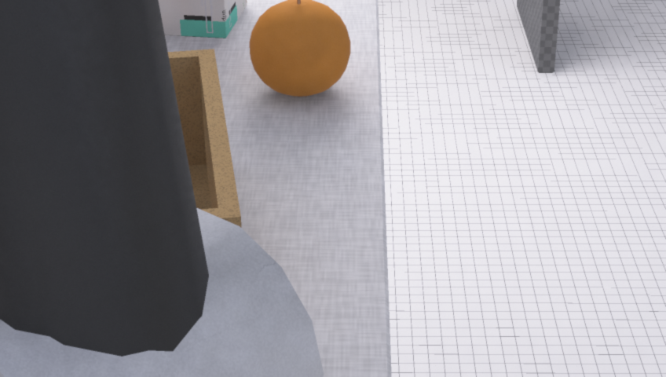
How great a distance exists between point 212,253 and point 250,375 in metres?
0.04

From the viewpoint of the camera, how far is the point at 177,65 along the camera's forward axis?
2.325 ft

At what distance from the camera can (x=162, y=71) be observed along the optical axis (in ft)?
1.01

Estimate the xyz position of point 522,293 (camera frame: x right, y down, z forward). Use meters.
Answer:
(0.269, 0.149, 1.705)

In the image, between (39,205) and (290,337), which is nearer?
(39,205)

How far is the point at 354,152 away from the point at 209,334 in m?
0.44

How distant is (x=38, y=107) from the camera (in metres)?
0.28

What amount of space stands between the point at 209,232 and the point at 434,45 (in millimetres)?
2192

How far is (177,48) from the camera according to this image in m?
0.92

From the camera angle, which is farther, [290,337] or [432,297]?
[432,297]

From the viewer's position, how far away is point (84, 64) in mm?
284

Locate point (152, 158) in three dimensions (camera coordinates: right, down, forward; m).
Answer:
(-0.046, -0.008, 0.304)

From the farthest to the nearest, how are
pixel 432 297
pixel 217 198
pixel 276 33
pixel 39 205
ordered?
pixel 432 297, pixel 276 33, pixel 217 198, pixel 39 205

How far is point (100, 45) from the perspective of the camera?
0.935 ft

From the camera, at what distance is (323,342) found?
58.6 cm

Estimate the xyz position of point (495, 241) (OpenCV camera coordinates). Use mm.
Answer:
(248, 81, 1828)

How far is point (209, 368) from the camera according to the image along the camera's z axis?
0.33m

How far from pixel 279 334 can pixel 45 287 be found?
72 mm

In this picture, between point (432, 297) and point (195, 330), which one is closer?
point (195, 330)

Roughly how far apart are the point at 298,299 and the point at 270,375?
24 millimetres

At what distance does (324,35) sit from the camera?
2.623ft

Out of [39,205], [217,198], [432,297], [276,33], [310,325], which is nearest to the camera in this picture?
[39,205]

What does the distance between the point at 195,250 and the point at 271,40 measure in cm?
48.6
